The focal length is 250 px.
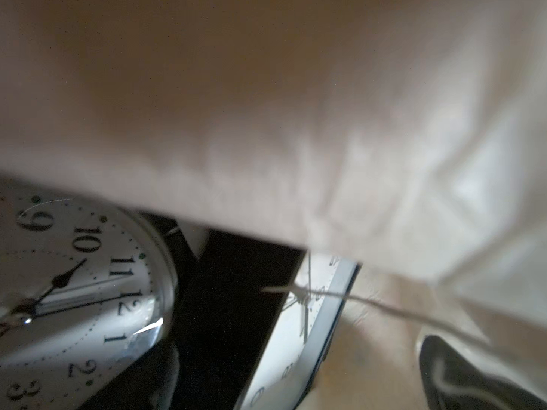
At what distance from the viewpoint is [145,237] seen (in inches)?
4.53

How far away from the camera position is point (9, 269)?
101 millimetres

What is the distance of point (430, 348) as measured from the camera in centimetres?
8.3

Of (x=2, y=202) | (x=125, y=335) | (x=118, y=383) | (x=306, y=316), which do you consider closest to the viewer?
(x=118, y=383)

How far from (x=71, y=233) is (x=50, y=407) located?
0.230 feet

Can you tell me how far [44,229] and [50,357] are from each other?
50 mm

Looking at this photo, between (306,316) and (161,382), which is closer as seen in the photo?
(161,382)

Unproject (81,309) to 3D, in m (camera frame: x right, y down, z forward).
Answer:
(-0.078, 0.040, 0.111)

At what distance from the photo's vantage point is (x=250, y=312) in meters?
0.087

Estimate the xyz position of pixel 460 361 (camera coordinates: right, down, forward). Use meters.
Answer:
(0.058, 0.045, 0.072)

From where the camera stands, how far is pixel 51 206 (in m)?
0.102

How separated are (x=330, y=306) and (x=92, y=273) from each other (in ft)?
0.434

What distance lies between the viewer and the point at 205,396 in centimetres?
8.7

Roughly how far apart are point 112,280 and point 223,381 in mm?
63

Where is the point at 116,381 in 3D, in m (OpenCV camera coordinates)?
(-0.044, 0.046, 0.075)

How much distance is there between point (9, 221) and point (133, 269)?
42 mm

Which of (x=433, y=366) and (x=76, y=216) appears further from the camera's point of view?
(x=76, y=216)

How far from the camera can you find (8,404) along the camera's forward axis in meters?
0.108

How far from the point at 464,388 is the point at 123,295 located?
12.9 centimetres

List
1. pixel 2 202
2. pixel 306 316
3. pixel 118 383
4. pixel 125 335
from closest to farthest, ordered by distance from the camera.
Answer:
pixel 118 383, pixel 2 202, pixel 125 335, pixel 306 316

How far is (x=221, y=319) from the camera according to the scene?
0.093 metres

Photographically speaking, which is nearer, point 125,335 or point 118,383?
point 118,383

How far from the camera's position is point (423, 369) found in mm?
88
